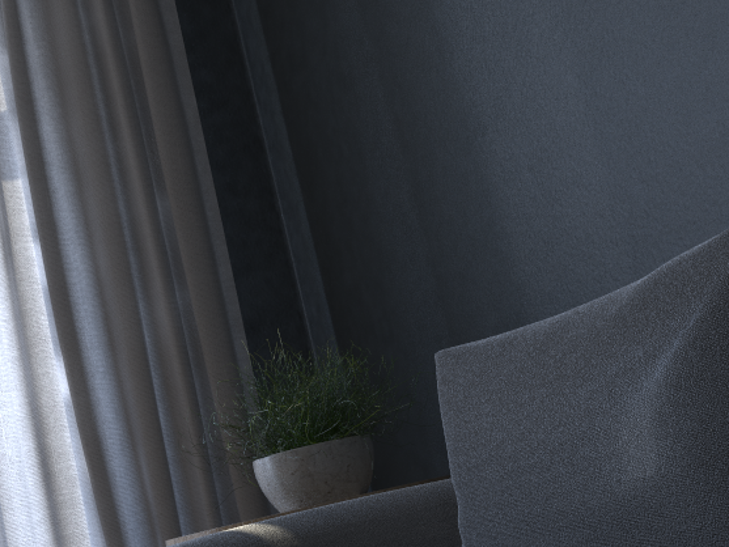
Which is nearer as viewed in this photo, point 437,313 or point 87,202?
point 437,313

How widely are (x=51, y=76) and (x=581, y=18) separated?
66.6 inches

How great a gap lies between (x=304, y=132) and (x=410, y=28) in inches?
28.8

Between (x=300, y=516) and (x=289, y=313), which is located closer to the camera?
(x=300, y=516)

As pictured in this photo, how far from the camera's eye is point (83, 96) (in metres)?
3.05

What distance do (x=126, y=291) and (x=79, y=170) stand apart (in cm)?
36

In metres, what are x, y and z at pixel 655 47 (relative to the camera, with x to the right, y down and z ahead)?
(0.43, -0.33, 1.74)

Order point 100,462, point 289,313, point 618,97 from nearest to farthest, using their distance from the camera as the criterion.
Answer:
point 618,97
point 100,462
point 289,313

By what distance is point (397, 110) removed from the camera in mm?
2576

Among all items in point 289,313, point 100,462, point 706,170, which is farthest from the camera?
point 289,313

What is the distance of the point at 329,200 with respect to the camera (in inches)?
119

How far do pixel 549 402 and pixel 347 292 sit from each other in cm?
162

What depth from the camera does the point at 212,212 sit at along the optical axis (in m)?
3.15

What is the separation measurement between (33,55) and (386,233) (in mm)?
1112

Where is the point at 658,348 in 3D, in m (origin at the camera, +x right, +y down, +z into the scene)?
(0.30, 0.08, 1.22)

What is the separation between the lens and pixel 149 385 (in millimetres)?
2904

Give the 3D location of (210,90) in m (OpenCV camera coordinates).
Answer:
(-0.46, -0.54, 3.42)

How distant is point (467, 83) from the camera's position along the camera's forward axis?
7.44 feet

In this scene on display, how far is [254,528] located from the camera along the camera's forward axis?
72.0 inches

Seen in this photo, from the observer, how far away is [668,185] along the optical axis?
5.77 ft

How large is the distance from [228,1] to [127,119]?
658mm

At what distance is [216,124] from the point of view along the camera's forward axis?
3.40 m

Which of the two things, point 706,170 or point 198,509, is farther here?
point 198,509
